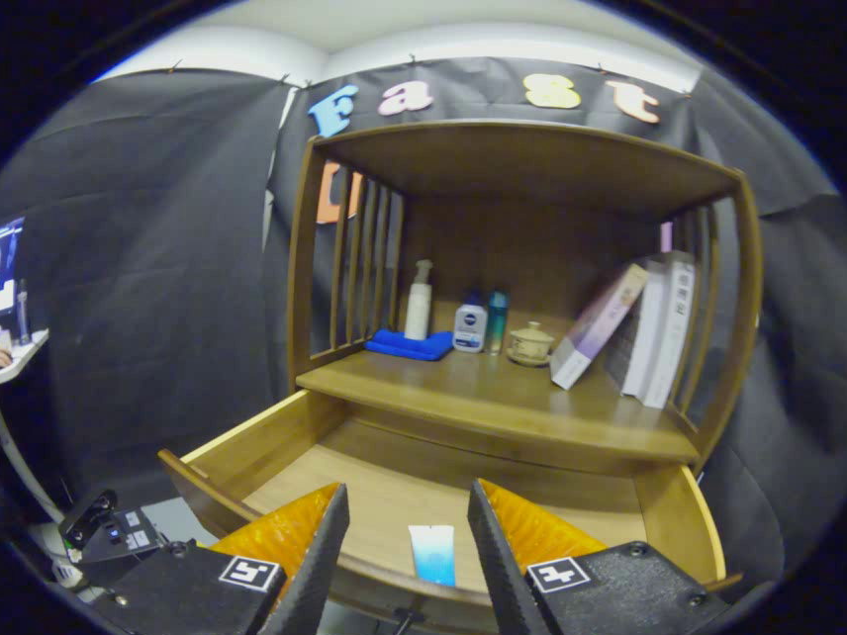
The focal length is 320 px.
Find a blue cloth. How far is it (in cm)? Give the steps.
Pixel: (388, 342)
Edge pixels: (366, 343), (451, 346)
Size in the image = sqrt((451 - 366)**2 + (346 - 343)**2) = 85 px
Actual size ~ 15.7 cm
Depth = focal length * actual size / size in the image = 320 * 15.7 / 85 = 59.1 cm
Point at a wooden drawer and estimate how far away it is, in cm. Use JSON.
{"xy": [317, 441], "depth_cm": 44.4}
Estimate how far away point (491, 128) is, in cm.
25.4
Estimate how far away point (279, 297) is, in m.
1.128
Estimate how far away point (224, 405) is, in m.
1.103
